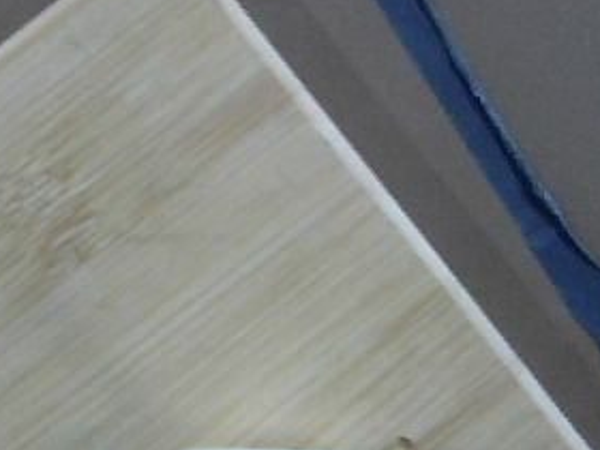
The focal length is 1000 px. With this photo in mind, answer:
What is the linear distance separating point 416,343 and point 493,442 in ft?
0.062

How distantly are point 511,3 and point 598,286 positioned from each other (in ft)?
0.161

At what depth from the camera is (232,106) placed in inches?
5.78

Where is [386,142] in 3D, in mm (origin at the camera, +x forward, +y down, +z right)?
(165, -14, 14)

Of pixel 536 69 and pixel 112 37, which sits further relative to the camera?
pixel 536 69

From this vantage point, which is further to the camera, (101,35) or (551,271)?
(551,271)

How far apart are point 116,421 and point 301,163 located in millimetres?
47

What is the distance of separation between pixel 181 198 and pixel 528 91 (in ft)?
0.206

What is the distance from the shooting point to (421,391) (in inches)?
6.01

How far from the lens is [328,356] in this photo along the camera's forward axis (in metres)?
0.150

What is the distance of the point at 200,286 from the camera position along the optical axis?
0.482 feet

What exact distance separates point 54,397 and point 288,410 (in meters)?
0.034

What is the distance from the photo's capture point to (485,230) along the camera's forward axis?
168mm

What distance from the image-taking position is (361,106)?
0.539 ft

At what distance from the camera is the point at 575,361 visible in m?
0.172

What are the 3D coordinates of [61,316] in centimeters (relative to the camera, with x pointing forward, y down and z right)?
(14.5, 1.3, -3.5)

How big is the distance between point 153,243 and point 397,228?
0.037 metres

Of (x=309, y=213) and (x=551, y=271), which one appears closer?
(x=309, y=213)

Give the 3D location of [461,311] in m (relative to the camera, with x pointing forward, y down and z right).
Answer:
(0.154, 0.013, 0.024)

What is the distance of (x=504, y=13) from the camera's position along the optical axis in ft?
0.553

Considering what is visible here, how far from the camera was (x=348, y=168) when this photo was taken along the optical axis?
15.0cm
